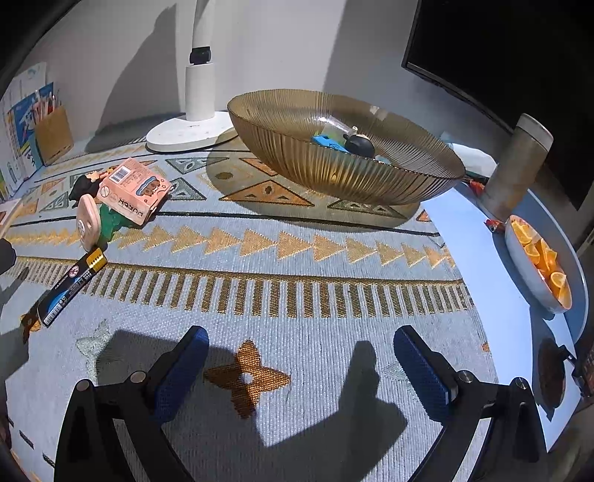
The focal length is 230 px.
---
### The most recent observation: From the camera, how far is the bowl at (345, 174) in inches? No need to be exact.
6 in

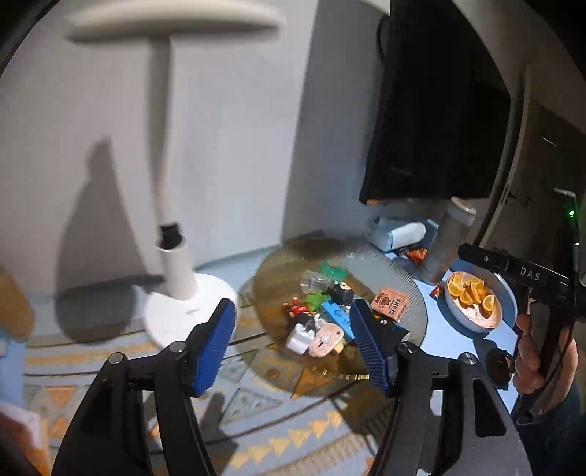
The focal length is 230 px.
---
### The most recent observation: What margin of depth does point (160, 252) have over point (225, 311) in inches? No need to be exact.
7 in

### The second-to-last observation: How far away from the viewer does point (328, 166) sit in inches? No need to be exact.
5 in

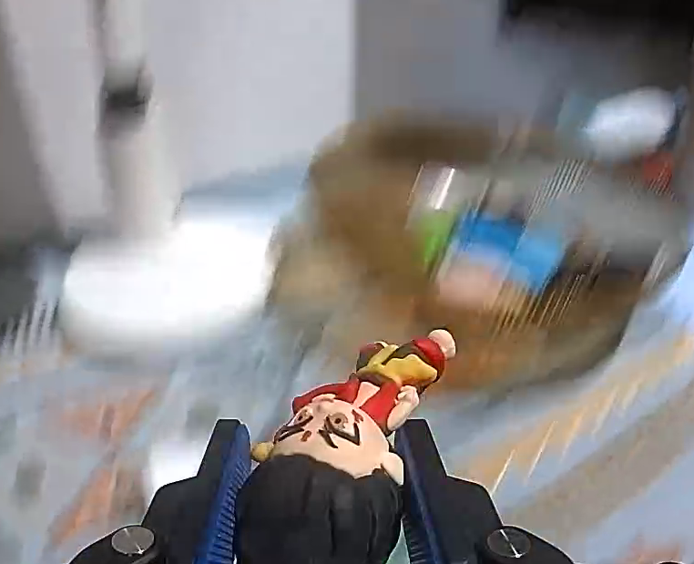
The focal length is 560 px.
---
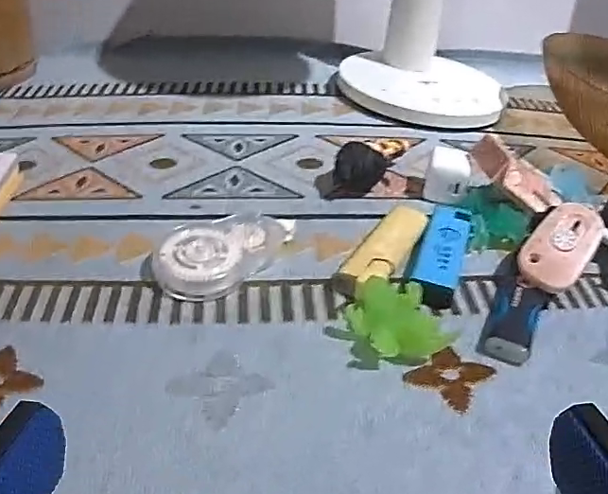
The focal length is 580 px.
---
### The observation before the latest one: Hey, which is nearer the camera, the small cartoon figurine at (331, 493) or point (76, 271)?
the small cartoon figurine at (331, 493)

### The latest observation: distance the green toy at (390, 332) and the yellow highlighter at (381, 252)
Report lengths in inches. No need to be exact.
2 in

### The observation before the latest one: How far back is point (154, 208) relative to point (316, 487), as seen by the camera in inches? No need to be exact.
11 in

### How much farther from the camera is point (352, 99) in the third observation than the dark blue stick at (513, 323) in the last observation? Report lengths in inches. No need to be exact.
9 in

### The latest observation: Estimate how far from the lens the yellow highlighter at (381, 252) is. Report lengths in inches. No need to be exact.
12 in

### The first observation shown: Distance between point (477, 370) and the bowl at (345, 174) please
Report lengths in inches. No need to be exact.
7 in

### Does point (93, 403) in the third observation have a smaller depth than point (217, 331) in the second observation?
nope

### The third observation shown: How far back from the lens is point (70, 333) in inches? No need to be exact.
13 in

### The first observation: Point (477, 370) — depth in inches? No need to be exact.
5 in

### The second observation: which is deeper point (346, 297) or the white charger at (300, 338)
point (346, 297)

